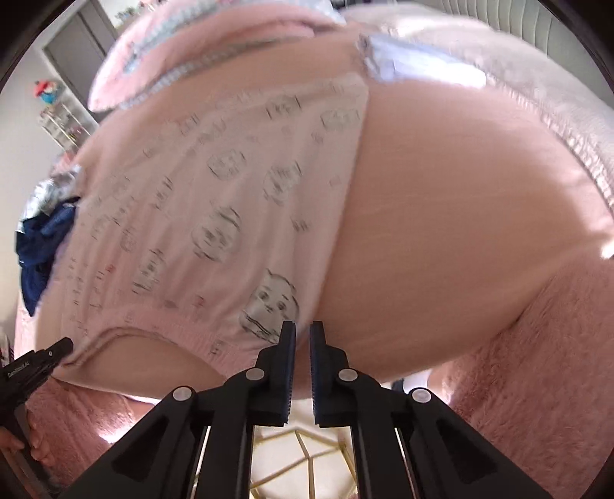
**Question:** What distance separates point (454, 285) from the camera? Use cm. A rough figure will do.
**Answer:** Somewhere near 11 centimeters.

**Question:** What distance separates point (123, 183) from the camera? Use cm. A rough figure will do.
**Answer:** Somewhere near 24 centimeters.

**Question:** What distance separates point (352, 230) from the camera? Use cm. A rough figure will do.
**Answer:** Somewhere near 13 centimeters.

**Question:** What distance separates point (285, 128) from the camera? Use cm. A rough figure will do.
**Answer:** Somewhere near 19 centimeters.

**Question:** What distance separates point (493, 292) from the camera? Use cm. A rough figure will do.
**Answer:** Somewhere near 10 centimeters.

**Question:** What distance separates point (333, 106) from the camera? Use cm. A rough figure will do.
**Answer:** Somewhere near 20 centimeters.

